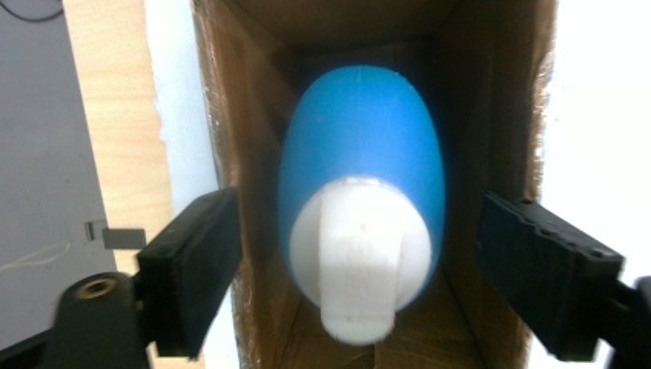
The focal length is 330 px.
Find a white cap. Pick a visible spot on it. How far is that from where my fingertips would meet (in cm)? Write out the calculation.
Where the fingertips would meet: at (354, 207), depth ~ 11.4 cm
White cap: at (360, 249), depth ~ 6.7 cm
Forward = object depth - fingertip depth = 6.7 - 11.4 = -4.7 cm
Right of the fingertips ~ -0.3 cm
Down from the fingertips ~ 0.6 cm
Total distance = sqrt(forward**2 + right**2 + down**2) = sqrt((-4.7)**2 + (-0.3)**2 + 0.6**2) = 4.7 cm
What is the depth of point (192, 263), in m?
0.066
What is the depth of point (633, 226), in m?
0.252
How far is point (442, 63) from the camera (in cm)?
18.8
